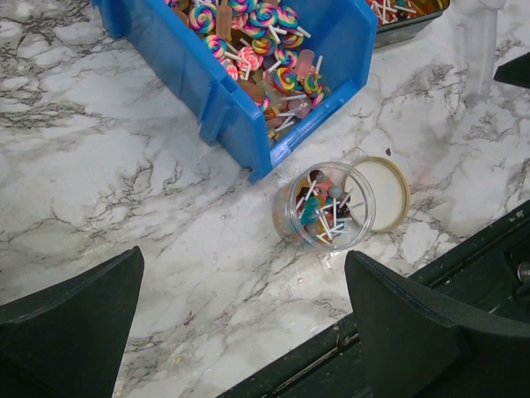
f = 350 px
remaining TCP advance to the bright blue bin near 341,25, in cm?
Roughly 24.2 cm.

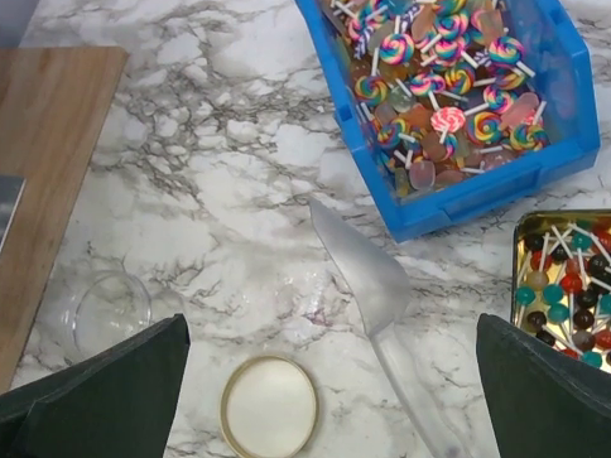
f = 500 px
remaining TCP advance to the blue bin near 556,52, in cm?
Roughly 21.7 cm.

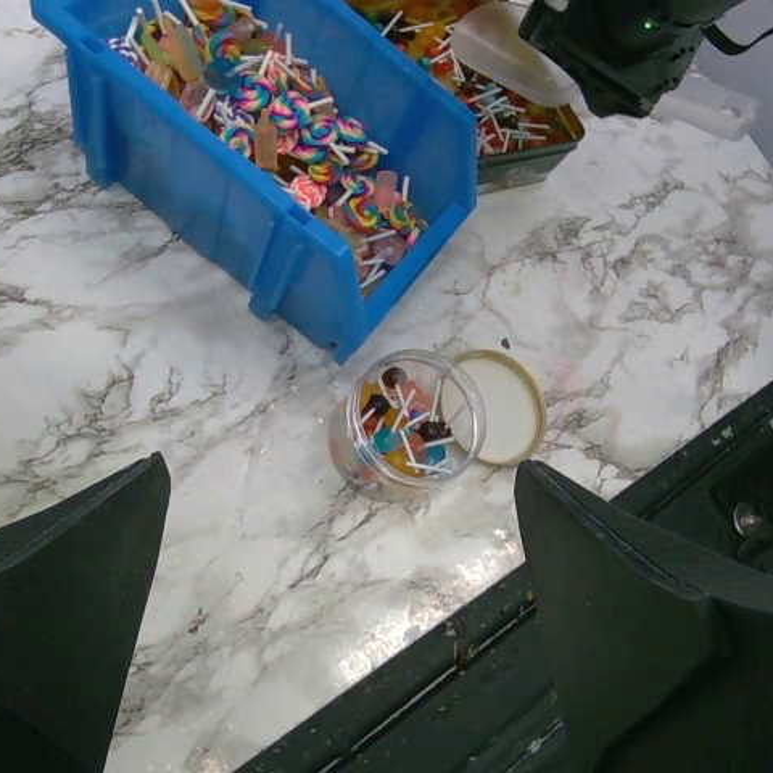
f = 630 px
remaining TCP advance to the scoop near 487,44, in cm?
Roughly 41.1 cm.

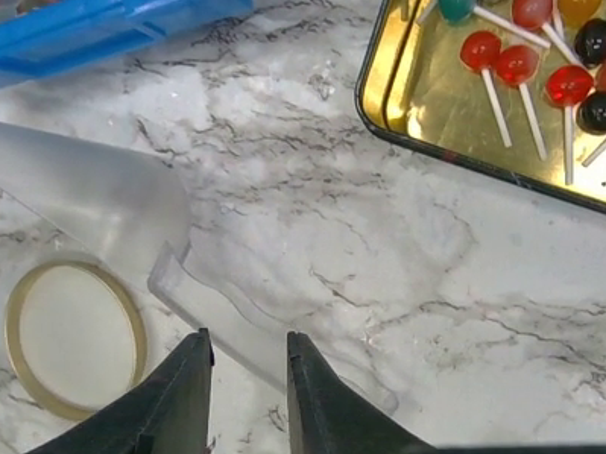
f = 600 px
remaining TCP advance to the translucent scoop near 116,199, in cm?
Roughly 9.3 cm.

